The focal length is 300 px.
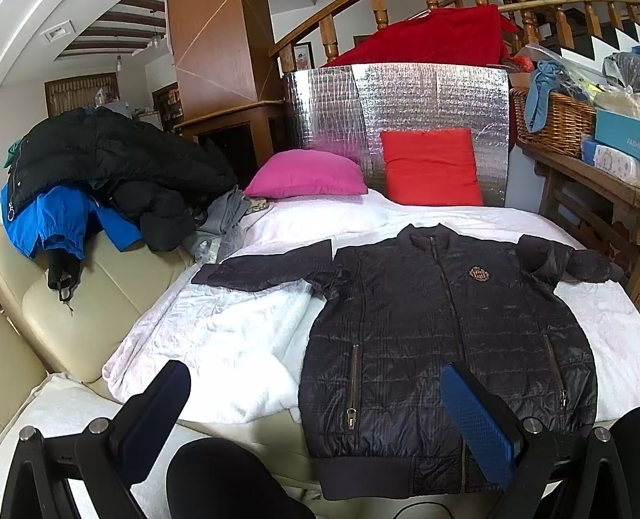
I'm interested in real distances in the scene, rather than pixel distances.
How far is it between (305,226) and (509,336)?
671 mm

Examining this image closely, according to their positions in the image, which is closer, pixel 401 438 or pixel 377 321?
pixel 401 438

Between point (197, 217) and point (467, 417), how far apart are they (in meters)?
0.90

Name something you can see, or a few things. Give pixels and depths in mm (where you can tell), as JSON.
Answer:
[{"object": "silver foil panel", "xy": [396, 107], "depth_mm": 1162}, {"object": "cream sofa", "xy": [3, 332]}, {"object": "dark quilted zip jacket", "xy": [434, 332], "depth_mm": 459}, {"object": "red pillow", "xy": [429, 170], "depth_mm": 1108}, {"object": "white-covered bed", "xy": [228, 332], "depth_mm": 565}, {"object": "pink pillow", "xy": [304, 182], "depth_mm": 924}]

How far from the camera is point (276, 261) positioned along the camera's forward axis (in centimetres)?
68.9

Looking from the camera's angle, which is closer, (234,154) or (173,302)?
(173,302)

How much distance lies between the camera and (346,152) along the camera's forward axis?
130.6 cm

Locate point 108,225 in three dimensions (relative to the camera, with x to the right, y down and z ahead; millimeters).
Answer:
(-554, -101, 623)

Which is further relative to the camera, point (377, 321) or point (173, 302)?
point (173, 302)

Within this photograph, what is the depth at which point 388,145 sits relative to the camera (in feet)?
3.92

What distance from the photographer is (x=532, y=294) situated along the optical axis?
501mm

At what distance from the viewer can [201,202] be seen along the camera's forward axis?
0.89 m

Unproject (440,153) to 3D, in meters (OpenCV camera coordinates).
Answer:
(0.511, -0.458, 1.115)

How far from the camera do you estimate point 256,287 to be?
0.66 metres

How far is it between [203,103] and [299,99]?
0.43 m

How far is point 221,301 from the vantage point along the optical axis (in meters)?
0.67

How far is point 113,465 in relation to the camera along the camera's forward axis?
0.05 meters

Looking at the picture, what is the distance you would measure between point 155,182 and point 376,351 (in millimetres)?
700
